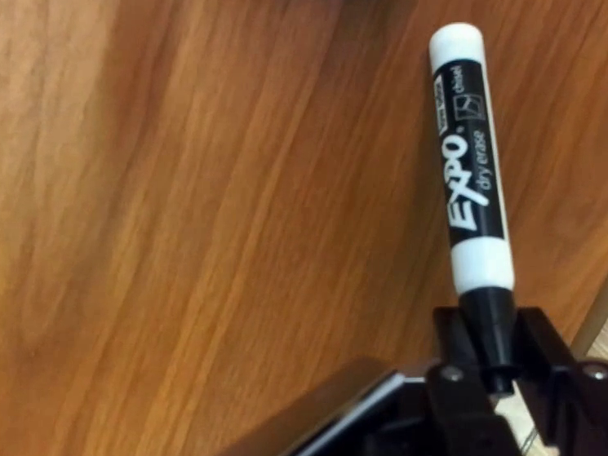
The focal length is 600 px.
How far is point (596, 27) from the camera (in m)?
0.218
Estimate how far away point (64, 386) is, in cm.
22.4
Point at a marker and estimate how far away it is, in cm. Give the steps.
Location: (481, 253)
Edge pixels: (447, 213), (503, 206)
Span in pixels = √((503 − 447)² + (213 − 206)²) = 56 px
Real span ≈ 1.6 cm
Distance = focal length × real span / span in pixels = 600 × 1.6 / 56 = 17.1 cm
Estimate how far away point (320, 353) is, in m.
0.244
